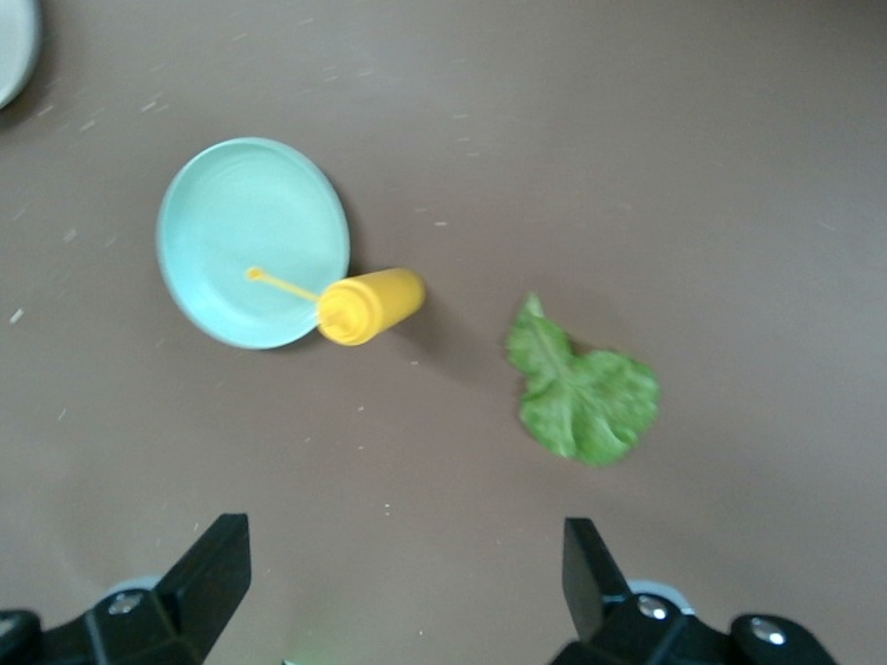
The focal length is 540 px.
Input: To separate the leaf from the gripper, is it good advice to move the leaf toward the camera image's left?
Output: No
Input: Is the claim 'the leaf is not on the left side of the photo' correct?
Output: Yes
